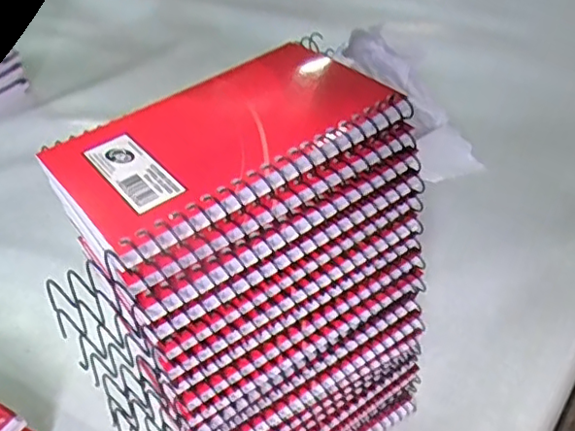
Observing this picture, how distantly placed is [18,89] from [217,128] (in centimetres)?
62.2

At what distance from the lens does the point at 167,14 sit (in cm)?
85.8

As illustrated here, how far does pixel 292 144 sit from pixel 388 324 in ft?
0.399

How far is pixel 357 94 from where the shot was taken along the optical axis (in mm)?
245

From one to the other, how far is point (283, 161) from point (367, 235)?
0.199 ft

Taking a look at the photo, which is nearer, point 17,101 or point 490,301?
point 490,301

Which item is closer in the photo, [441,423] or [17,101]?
[441,423]

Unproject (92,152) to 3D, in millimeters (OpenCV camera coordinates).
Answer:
(-77, -25, 234)

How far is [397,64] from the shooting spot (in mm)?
492

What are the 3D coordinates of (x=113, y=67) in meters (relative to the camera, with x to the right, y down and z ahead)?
(-0.232, -0.197, 0.792)

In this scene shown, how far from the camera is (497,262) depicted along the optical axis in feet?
1.505

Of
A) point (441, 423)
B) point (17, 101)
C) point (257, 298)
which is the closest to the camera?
point (257, 298)

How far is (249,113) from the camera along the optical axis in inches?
9.58

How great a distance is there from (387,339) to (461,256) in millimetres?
176

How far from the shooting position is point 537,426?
36.3 centimetres

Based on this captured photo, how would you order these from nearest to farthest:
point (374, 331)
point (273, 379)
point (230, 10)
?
point (273, 379) → point (374, 331) → point (230, 10)

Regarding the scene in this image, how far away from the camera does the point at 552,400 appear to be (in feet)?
1.242

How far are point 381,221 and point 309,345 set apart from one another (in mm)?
64

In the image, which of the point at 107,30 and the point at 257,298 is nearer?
the point at 257,298

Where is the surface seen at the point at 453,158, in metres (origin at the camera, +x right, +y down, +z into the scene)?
(0.126, -0.043, 0.452)

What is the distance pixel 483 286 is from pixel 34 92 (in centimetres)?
60.4

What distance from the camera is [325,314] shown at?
265 millimetres

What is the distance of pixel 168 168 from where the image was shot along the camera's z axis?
223 millimetres
